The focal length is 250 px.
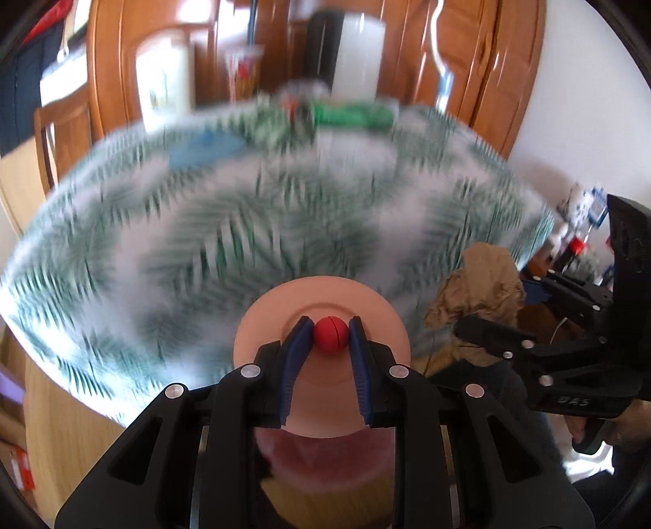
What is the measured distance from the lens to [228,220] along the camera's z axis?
0.569 ft

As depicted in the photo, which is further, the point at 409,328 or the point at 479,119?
the point at 479,119

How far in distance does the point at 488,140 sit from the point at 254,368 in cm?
117.6

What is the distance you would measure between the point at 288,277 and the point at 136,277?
11.5 centimetres

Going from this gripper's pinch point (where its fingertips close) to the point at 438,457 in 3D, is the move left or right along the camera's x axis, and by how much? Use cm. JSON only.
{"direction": "right", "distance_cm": 2.8}

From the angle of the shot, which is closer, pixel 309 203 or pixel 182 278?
pixel 182 278

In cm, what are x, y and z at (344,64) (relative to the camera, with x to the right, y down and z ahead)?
(4.3, -40.8, 38.9)

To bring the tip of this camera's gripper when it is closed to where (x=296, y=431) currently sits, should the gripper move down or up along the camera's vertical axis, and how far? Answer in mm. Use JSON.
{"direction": "down", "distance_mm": 44}

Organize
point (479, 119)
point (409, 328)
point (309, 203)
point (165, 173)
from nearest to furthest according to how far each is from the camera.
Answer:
point (309, 203)
point (165, 173)
point (409, 328)
point (479, 119)

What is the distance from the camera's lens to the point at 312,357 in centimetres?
11.6

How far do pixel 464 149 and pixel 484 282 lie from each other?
1.203 feet

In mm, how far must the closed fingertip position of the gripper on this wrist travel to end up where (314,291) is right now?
22

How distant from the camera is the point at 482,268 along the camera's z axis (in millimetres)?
156

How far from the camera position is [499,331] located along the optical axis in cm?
12.1

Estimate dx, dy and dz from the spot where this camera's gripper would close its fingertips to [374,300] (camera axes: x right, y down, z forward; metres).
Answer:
(0.029, -0.015, 0.007)

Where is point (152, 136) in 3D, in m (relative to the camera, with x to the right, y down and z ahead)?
(-0.298, -0.224, 0.319)

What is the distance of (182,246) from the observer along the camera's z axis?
0.154 meters

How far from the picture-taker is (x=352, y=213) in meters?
0.193

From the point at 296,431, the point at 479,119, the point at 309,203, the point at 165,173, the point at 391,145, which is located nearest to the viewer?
the point at 296,431

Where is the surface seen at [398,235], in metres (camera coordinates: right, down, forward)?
(0.063, -0.025, 0.202)

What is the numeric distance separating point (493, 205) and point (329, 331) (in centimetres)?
25.8

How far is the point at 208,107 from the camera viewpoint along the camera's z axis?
452 millimetres

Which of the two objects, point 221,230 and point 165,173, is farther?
point 165,173

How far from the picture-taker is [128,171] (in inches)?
8.98

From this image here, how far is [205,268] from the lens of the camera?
6.19 inches

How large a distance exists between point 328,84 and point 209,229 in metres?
0.446

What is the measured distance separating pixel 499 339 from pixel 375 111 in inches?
12.81
